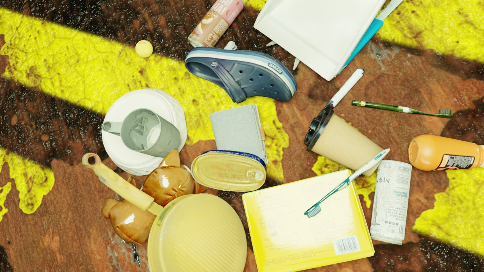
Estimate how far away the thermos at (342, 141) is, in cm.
66.6
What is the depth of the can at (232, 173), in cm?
69.4
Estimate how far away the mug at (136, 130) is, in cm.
69.7
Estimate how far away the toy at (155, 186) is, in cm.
71.6
